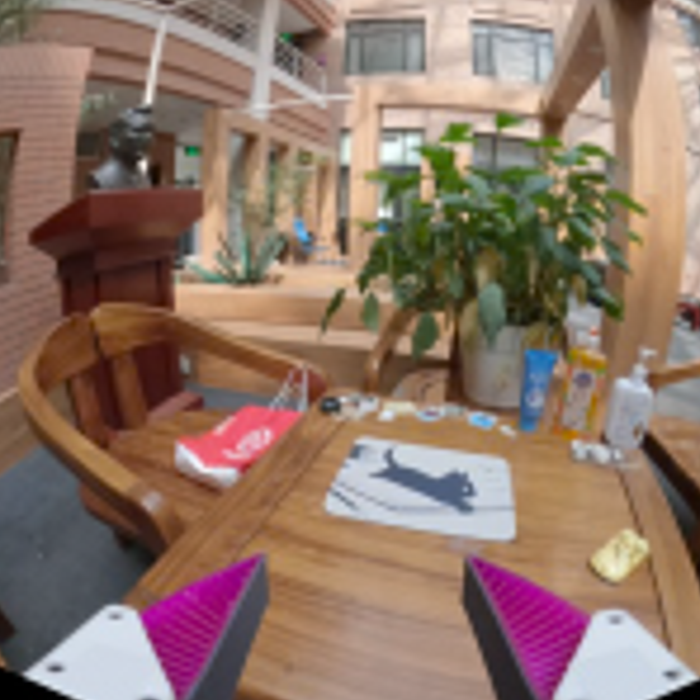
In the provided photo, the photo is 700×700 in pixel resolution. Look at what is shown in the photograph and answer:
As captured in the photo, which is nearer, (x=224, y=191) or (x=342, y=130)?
(x=224, y=191)

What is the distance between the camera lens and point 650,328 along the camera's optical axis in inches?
58.60

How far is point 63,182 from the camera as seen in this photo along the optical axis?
1.551 meters

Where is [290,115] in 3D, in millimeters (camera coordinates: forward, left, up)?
(6401, 1055, 4183)

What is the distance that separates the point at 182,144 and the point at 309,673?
8288 millimetres

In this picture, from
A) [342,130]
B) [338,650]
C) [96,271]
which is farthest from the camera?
[342,130]

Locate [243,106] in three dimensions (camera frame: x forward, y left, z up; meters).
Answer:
(5.279, 1.599, 3.734)

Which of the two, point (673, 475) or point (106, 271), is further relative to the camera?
point (106, 271)

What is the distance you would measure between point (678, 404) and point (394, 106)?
422.6 centimetres

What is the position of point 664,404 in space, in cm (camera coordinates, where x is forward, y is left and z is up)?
(224.1, -217.9, -28.9)

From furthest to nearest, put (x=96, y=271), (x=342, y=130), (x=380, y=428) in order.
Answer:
(x=342, y=130) → (x=96, y=271) → (x=380, y=428)

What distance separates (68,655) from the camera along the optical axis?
6.1 cm

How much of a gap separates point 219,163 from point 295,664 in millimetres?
5879

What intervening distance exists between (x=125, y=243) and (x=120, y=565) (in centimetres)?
118.9

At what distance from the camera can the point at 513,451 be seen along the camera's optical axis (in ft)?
2.187

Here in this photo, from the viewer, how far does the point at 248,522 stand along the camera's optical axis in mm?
487

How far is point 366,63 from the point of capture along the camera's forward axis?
6265mm

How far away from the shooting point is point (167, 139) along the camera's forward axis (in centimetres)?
612.0

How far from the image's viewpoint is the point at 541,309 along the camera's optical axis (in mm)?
1121

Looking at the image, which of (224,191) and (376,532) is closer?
(376,532)

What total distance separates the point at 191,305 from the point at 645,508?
9.112 feet

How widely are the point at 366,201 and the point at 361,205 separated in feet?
0.265

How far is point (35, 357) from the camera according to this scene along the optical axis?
29.68 inches
